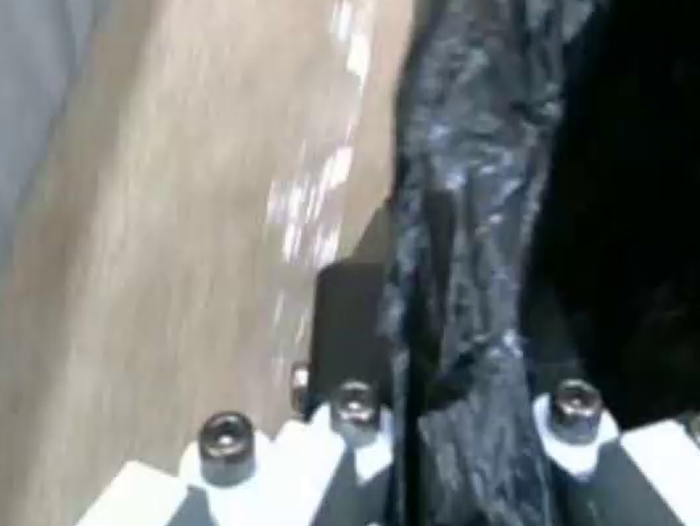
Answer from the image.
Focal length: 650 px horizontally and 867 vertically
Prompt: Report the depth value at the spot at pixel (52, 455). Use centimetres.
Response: 37.5 cm.

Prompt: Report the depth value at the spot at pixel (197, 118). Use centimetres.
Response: 45.4 cm.

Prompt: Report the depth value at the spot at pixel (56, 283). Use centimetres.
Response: 41.0 cm.

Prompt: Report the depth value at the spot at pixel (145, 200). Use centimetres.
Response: 43.2 cm.

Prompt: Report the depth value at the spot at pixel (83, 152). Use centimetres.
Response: 43.9 cm.

